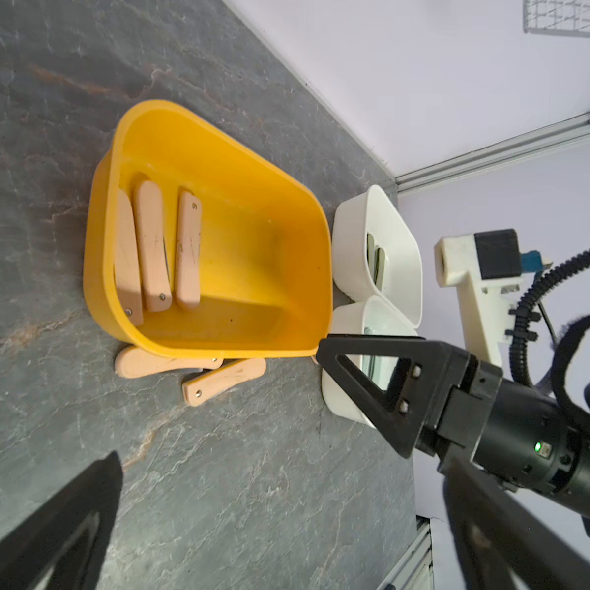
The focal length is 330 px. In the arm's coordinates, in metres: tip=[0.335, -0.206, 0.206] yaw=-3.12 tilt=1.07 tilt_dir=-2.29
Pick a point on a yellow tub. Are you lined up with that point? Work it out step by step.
Yellow tub: at (263, 312)
Spot straight below the gripper: (42, 424)
Gap right in the image ≈ 0.200 m
Gap up in the image ≈ 0.094 m
Image right, in the arm's axes = (cos(yaw), sin(yaw)) = (cos(-3.12), sin(-3.12)) = (-1.000, -0.022)
Image up, in the arm's axes = (-sin(yaw), cos(yaw)) = (0.022, -1.000)
Move = gap right × image right + gap up × image up = 0.200 × (-1.000, -0.022) + 0.094 × (0.022, -1.000) = (-0.198, -0.098) m
New position = tip + move = (0.335, -0.206) + (-0.198, -0.098) = (0.137, -0.304) m
Length of the move = √((-0.198)² + (-0.098)²) = 0.221 m
Lined up (within 0.02 m)? 0.221 ≥ 0.02, so no
